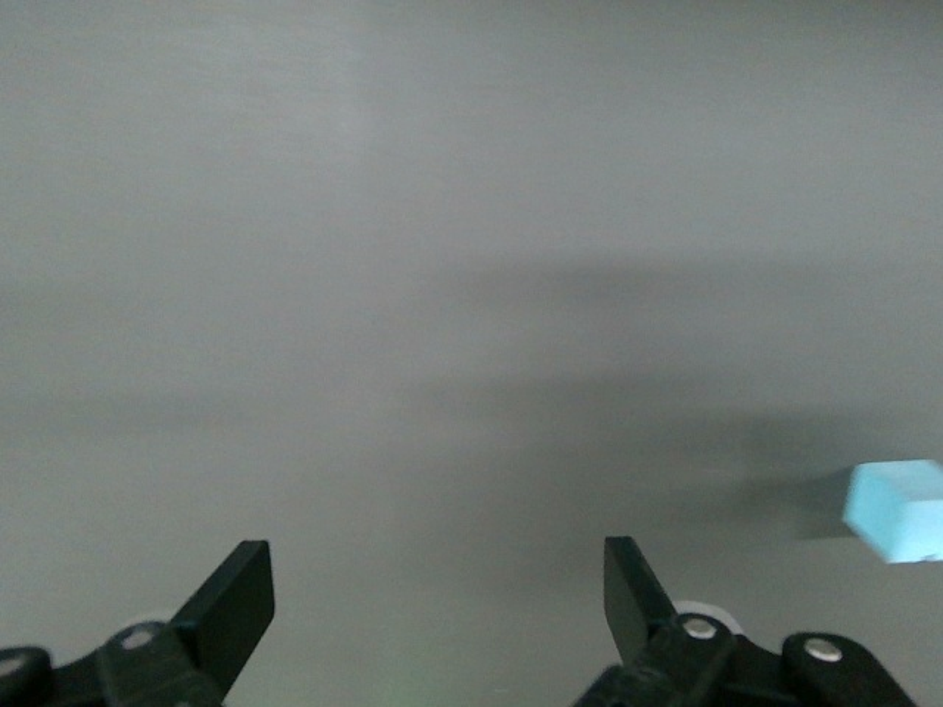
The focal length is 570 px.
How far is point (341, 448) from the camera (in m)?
0.478
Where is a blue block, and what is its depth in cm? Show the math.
Pixel: (895, 497)
Edge pixels: (893, 461), (893, 561)
Apparent span = 561 - 461 = 100 px
True span ~ 8.5 cm
Depth = focal length * true span / apparent span = 570 * 8.5 / 100 = 48.5 cm
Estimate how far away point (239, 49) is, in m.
0.378
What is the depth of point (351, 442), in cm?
47.6
